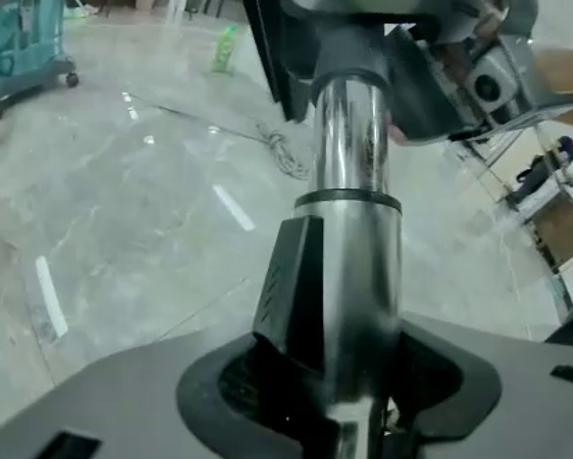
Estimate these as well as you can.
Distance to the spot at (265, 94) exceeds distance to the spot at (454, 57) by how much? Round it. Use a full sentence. The spot at (265, 94) sits deeper in the scene than the spot at (454, 57), by 0.81 m.
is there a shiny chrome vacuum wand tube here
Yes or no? Yes.
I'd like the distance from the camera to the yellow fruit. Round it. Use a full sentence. I can't see the yellow fruit here.
